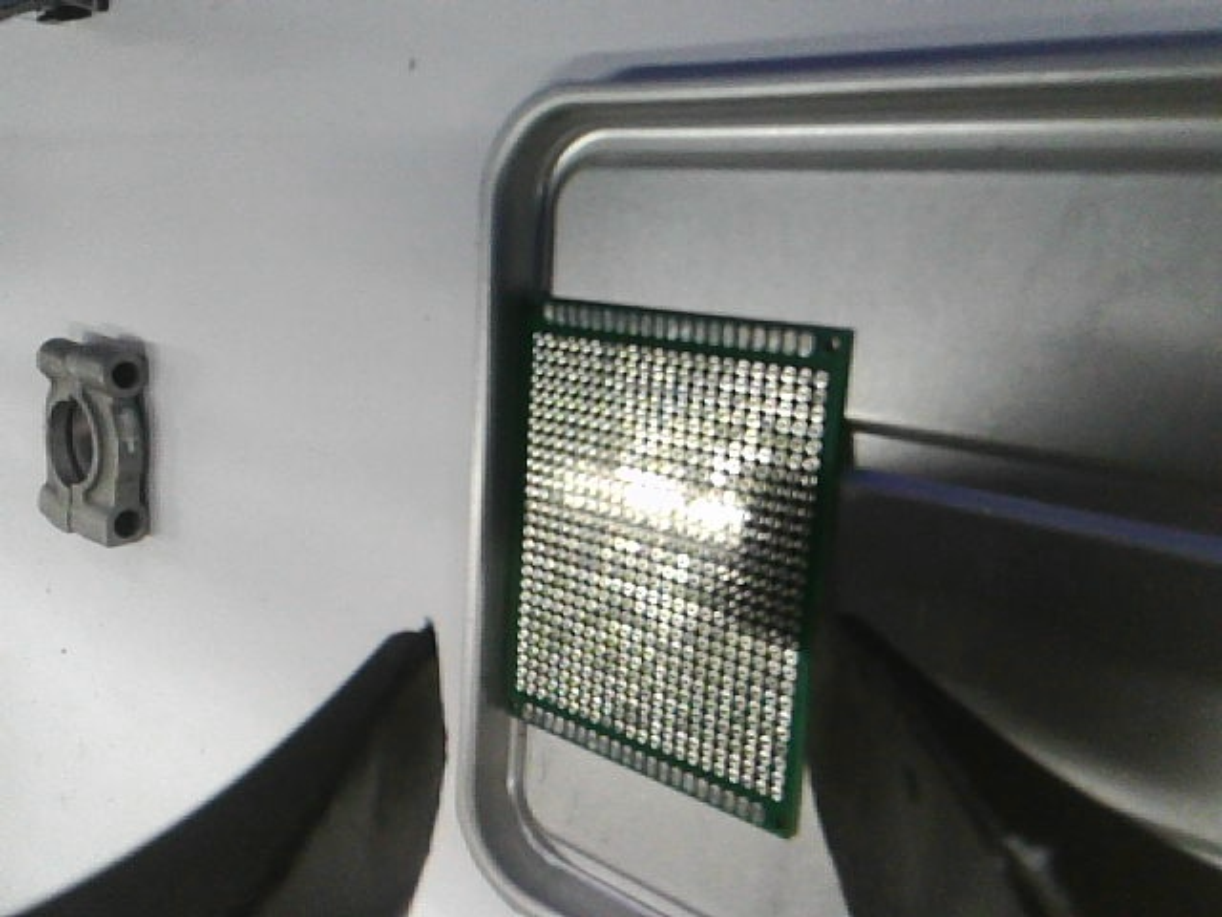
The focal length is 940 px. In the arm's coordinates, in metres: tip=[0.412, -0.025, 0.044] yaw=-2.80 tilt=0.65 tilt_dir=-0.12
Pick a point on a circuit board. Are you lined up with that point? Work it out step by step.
Circuit board: pixel (669, 575)
Going straight down, the gripper lands at: (759, 622)
Offset right in the picture ≈ -0.016 m
Offset up in the picture ≈ 0.006 m
Picture right, in the arm's axes = (cos(yaw), sin(yaw)) = (cos(-2.80), sin(-2.80)) = (-0.942, -0.335)
Picture up, in the arm's axes = (-sin(yaw), cos(yaw)) = (0.335, -0.942)
Move = offset right × picture right + offset up × picture up = -0.016 × (-0.942, -0.335) + 0.006 × (0.335, -0.942) = (0.017, 0.000) m
Target = tip + move = (0.412, -0.025) + (0.017, 0.000) = (0.429, -0.025) m
Distance to move = √(0.017² + 0.000²) = 0.017 m
Lined up (within 0.02 m)? 0.017 < 0.02, so yes
